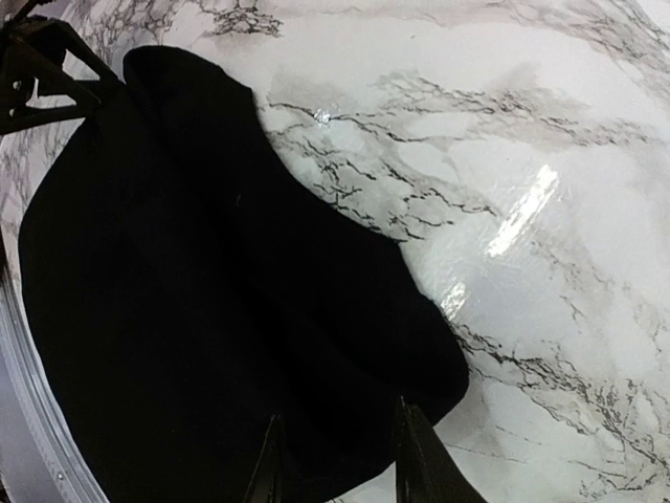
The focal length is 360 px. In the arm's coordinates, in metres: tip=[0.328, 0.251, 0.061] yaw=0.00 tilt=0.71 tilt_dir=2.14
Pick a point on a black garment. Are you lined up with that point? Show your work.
Black garment: at (203, 301)
Where the gripper would land, going straight down: (371, 396)
Error right in the picture ≈ -0.074 m
Error up in the picture ≈ 0.037 m
Picture right, in the arm's axes = (cos(yaw), sin(yaw)) = (cos(0.00), sin(0.00)) = (1.000, 0.000)
Picture up, in the arm's axes = (-sin(yaw), cos(yaw)) = (0.000, 1.000)
Move = error right × picture right + error up × picture up = -0.074 × (1.000, 0.000) + 0.037 × (0.000, 1.000) = (-0.074, 0.037) m
New position = tip + move = (0.328, 0.251) + (-0.074, 0.037) = (0.254, 0.288) m
Length of the move = √((-0.074)² + 0.037²) = 0.083 m
Lined up (within 0.02 m)? 0.083 ≥ 0.02, so no
